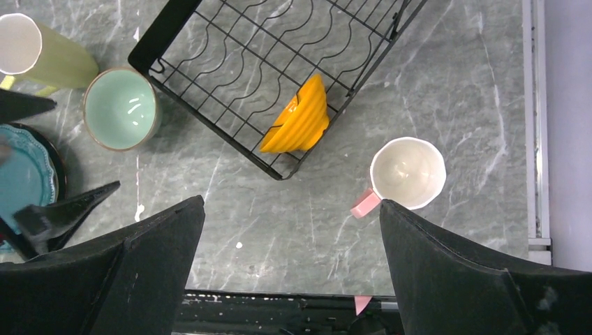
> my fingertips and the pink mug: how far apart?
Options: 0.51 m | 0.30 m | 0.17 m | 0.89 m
0.30 m
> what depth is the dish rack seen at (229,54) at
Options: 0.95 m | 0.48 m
0.48 m
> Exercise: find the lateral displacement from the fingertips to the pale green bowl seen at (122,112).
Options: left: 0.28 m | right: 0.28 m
left: 0.28 m
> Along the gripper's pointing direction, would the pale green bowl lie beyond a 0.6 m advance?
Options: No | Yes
No
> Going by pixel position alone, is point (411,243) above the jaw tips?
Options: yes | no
no
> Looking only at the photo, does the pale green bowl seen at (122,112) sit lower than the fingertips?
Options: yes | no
no
